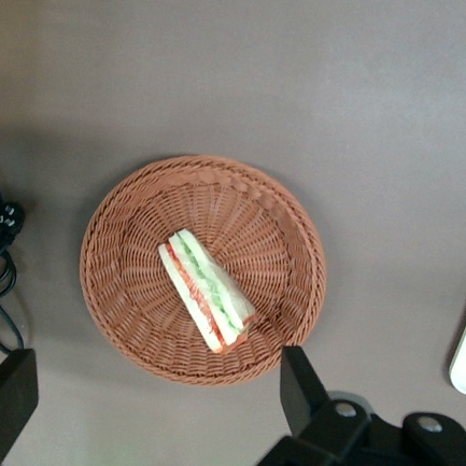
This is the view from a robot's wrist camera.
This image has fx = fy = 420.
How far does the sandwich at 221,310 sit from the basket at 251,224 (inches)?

4.7 in

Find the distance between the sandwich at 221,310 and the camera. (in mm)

443 mm

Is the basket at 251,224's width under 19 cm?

no

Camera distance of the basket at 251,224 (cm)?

51.3 cm

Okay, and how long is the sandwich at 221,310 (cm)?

14.7 cm

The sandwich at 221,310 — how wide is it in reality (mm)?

62 mm

